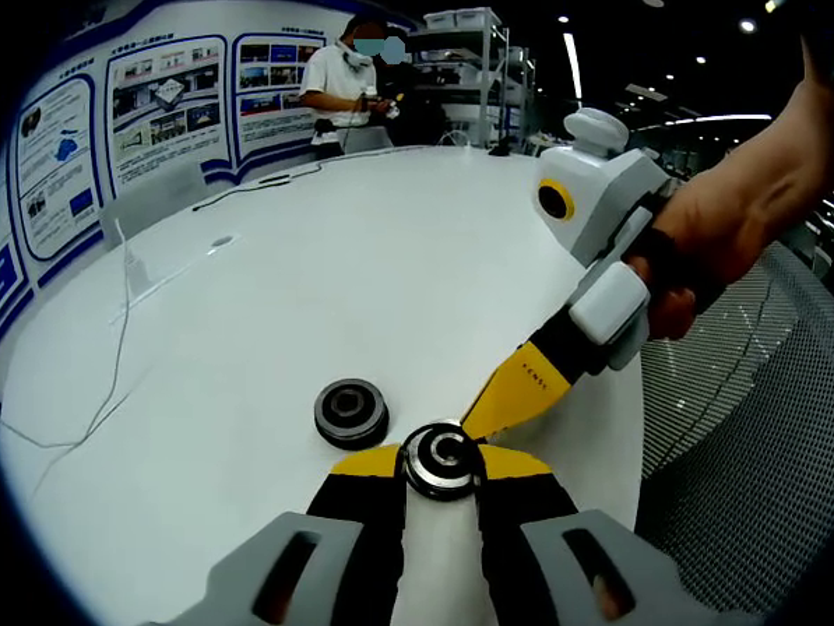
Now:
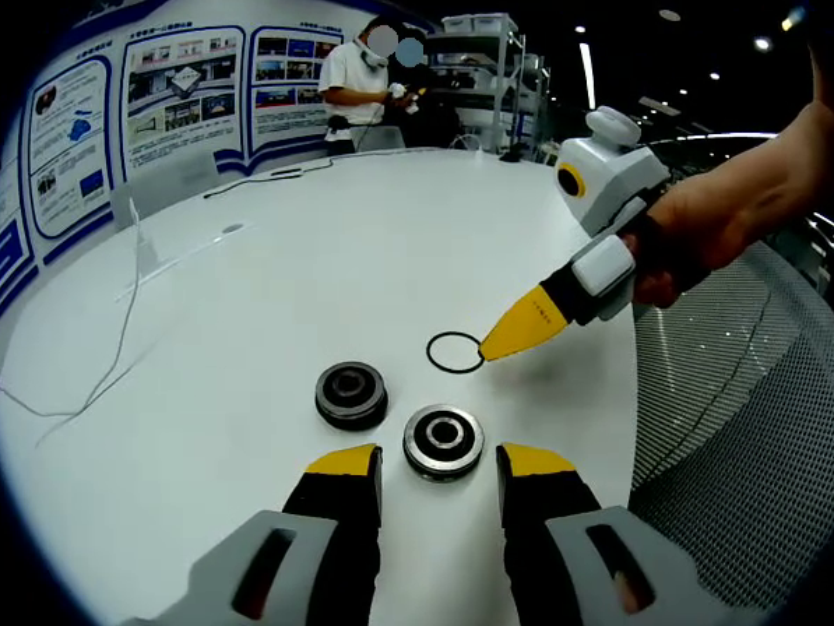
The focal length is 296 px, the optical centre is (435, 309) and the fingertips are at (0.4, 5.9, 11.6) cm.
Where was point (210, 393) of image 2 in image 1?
[208, 417]
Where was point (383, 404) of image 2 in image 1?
[384, 422]
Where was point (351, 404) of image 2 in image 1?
[351, 424]
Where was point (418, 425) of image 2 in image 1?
[422, 442]
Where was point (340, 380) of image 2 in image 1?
[338, 399]
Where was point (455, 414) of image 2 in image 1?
[459, 430]
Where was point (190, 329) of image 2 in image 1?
[185, 350]
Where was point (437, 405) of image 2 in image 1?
[441, 421]
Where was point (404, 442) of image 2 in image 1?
[408, 460]
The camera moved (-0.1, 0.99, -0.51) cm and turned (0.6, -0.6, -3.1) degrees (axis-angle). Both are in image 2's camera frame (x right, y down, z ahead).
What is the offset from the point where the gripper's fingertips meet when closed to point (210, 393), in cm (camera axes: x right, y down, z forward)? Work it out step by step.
In image 1: (208, 417)
Lens distortion: too large to triangulate
Depth by eye ≈ 16.3 cm
Right of the camera ≈ -16.4 cm
Down from the camera ≈ 6.1 cm
Offset = (right, down, depth) - fingertips = (-16.4, 6.1, 16.3) - (0.4, 5.9, 11.6) = (-16.8, 0.2, 4.7) cm
Is that point where the fingertips would close? no
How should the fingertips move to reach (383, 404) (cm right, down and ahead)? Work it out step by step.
In image 1: (384, 422)
Lens distortion: too large to triangulate
Depth by eye ≈ 16.8 cm
Right of the camera ≈ -3.1 cm
Down from the camera ≈ 5.7 cm
Offset = (right, down, depth) - fingertips = (-3.1, 5.7, 16.8) - (0.4, 5.9, 11.6) = (-3.5, -0.2, 5.2) cm
Is that point where the fingertips would close? no
